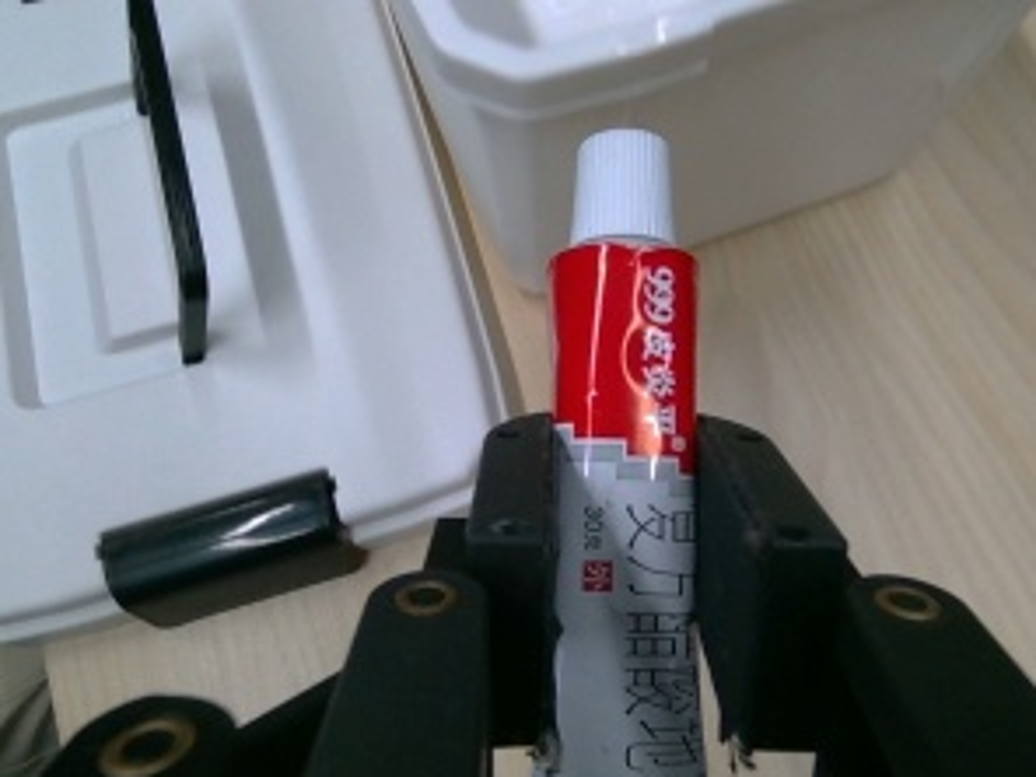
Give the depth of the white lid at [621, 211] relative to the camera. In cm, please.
10.6
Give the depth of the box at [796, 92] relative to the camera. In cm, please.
19.4
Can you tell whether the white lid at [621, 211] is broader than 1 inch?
Nope.
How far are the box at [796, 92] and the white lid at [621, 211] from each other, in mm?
117
